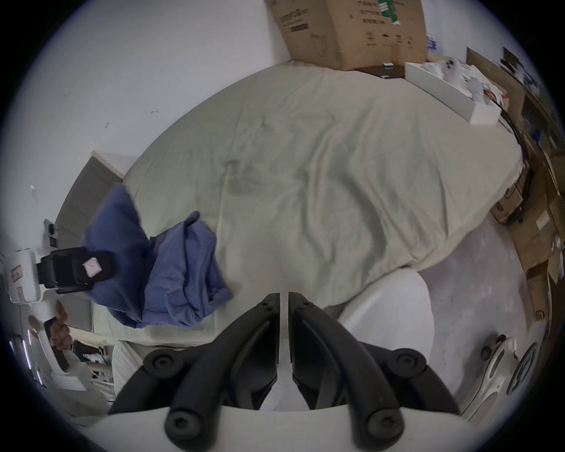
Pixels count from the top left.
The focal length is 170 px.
the spot at pixel (365, 113) → the spot at pixel (272, 98) length (inches):
11.5
the spot at pixel (400, 262) depth estimate (inches):
5.9
camera proximity the spot at pixel (304, 284) vs the spot at pixel (272, 98):
spot at pixel (304, 284)
